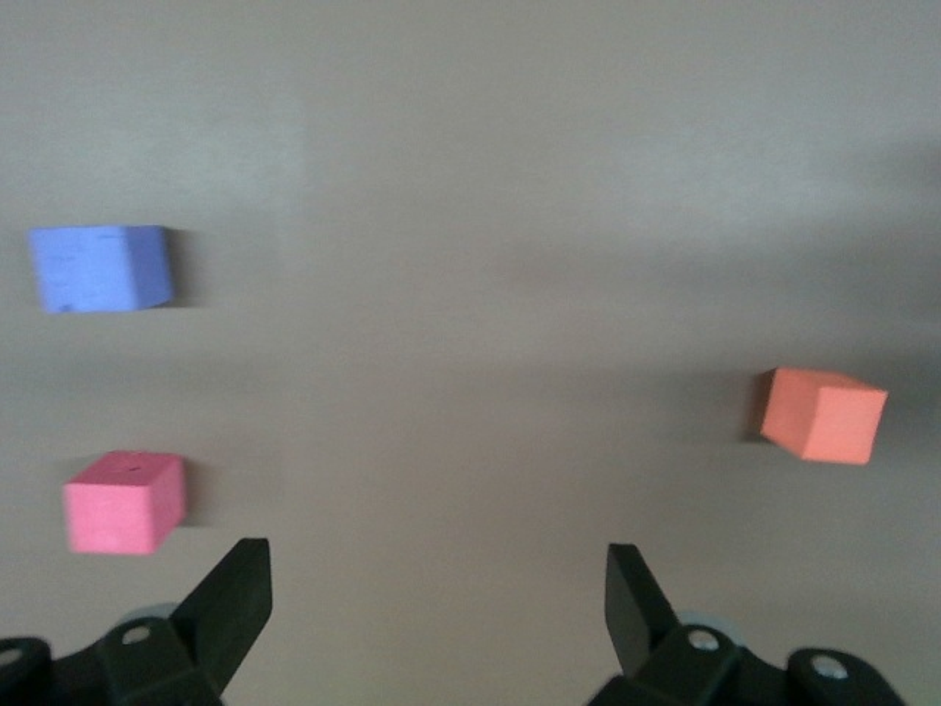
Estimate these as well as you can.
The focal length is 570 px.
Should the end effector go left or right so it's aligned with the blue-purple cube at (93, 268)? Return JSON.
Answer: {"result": "left"}
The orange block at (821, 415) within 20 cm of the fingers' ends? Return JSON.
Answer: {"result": false}
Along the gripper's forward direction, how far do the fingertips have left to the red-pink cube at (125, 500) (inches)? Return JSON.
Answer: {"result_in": 10.5}
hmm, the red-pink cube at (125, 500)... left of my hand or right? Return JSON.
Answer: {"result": "left"}
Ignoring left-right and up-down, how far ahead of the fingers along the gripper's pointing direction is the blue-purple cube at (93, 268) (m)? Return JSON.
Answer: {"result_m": 0.236}
